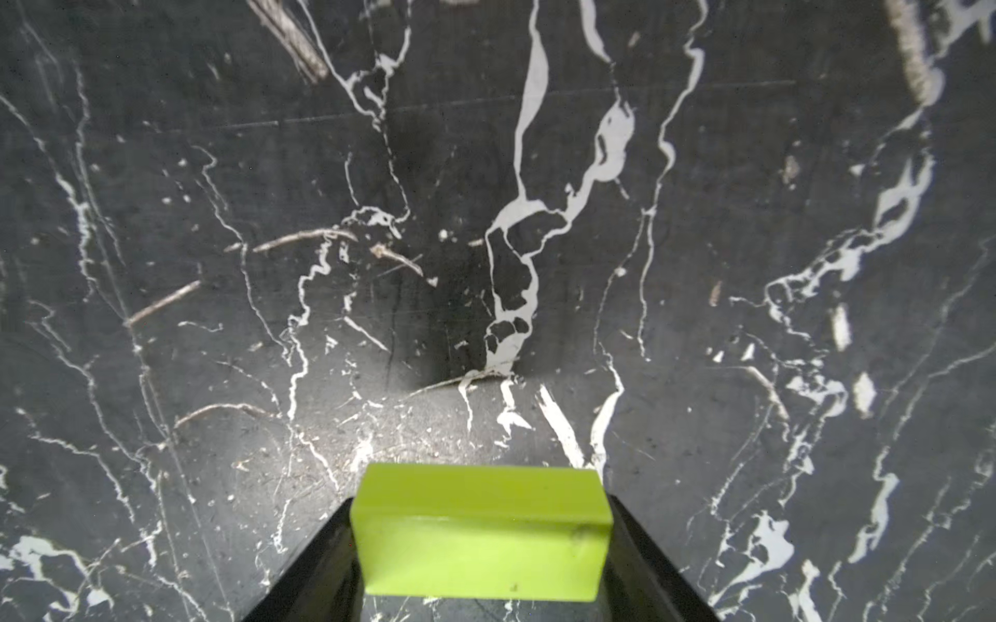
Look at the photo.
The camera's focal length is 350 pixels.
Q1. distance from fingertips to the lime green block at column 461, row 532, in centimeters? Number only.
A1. 1.6

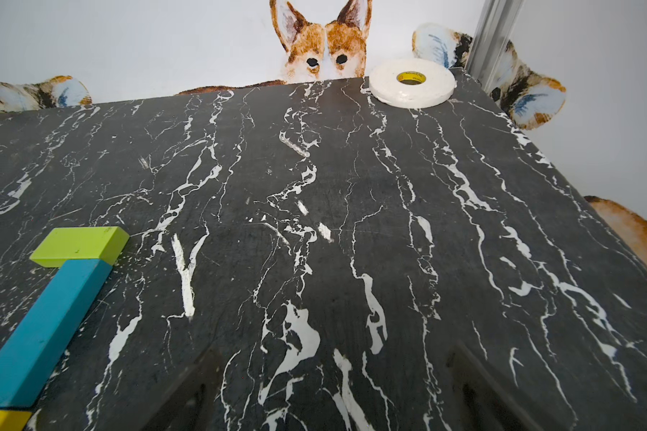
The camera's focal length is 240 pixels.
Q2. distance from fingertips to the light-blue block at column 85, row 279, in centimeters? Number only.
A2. 20.6

